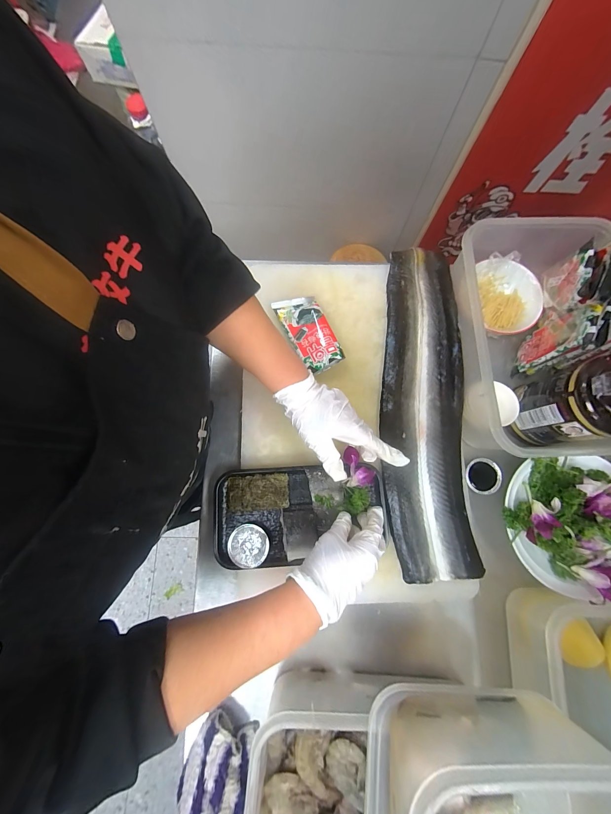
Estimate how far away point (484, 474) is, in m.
0.453
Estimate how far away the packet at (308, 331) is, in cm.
47.7
